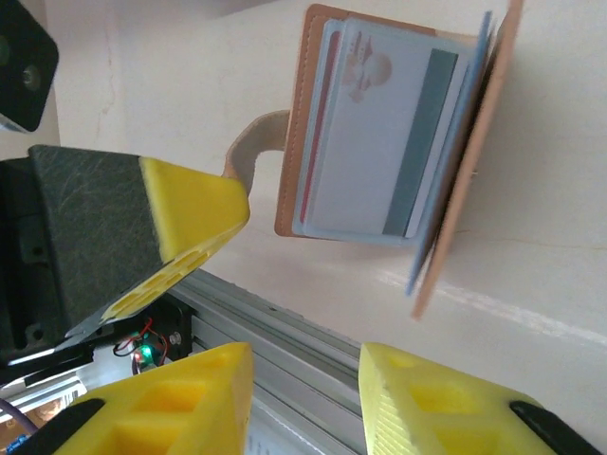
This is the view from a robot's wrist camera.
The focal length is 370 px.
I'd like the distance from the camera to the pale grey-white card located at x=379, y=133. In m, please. Measured from the camera, the pale grey-white card located at x=379, y=133 is 0.160 m away.
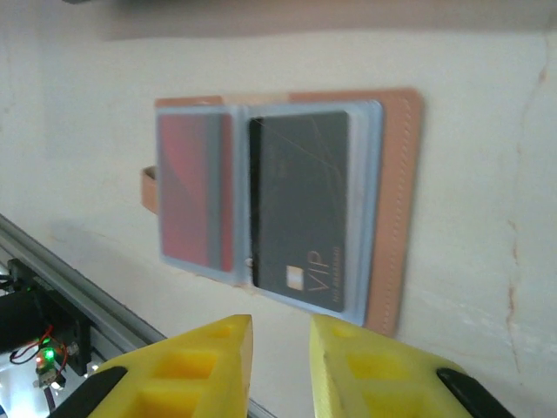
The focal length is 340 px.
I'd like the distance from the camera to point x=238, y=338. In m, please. Measured from the camera, point x=238, y=338 is 0.075 m away.
